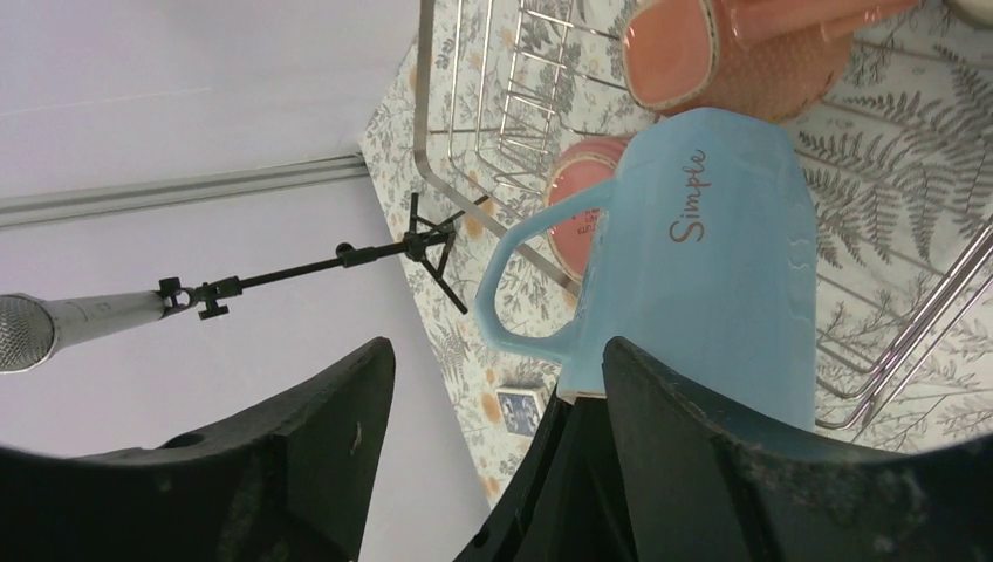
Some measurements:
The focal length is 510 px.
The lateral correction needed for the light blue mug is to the right.
